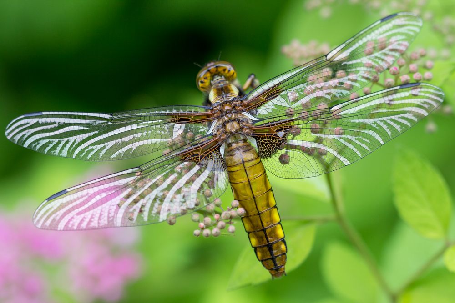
Give the depth of the green leaf seen at x=294, y=256 relative to the camera. 4.8 inches
Please, the length of the dragonfly? 3.0 inches
If you measured straight from the green leaf seen at x=294, y=256 to the dragonfly seen at x=235, y=139 with a ruler, what would you get? 0.9 inches
